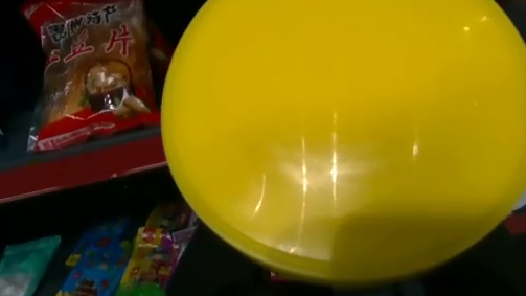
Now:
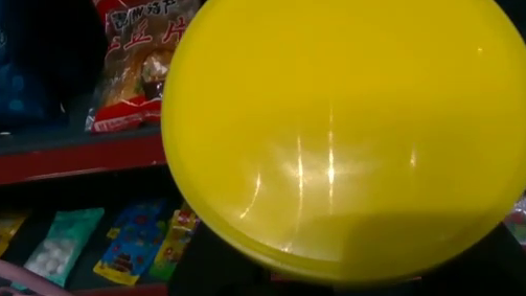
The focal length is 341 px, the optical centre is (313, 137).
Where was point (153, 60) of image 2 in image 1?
[97, 71]
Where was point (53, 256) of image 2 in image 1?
[6, 294]
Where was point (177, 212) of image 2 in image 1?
[141, 230]
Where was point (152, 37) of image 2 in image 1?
[93, 47]
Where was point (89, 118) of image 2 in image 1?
[31, 138]
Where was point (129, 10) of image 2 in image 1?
[66, 22]
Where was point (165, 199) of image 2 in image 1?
[128, 217]
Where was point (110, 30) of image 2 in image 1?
[47, 44]
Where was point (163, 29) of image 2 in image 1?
[105, 39]
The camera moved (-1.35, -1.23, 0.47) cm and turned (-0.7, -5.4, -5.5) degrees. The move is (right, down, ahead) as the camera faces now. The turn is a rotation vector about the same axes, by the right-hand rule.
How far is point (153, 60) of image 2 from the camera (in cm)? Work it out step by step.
Match in image 1: (97, 71)
Lens distortion: small
Corrected for the turn = (97, 71) rotated by (0.7, 5.4, 5.5) degrees = (146, 52)
Parallax in y = 52 - 60 = -8 px, too small to triangulate
Depth by eye ≈ 47.5 cm
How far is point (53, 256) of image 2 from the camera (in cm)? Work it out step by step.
Match in image 1: (6, 294)
Lens distortion: small
Corrected for the turn = (6, 294) rotated by (0.7, 5.4, 5.5) degrees = (49, 251)
Parallax in y = 251 - 256 = -5 px, too small to triangulate
Depth by eye ≈ 89.1 cm
